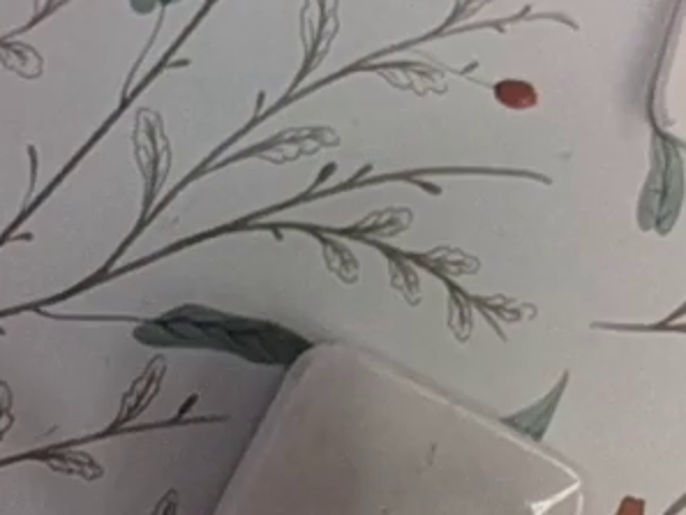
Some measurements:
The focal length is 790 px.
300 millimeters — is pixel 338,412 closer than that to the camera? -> Yes
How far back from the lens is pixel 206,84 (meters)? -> Pixel 206,84 sits about 0.128 meters away.
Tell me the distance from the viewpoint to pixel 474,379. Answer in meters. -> Looks like 0.135 meters.
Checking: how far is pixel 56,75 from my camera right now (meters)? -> Around 0.123 meters.
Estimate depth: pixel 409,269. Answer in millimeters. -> Its depth is about 133 millimeters.
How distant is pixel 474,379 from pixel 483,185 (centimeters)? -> Just about 3.4 centimeters.
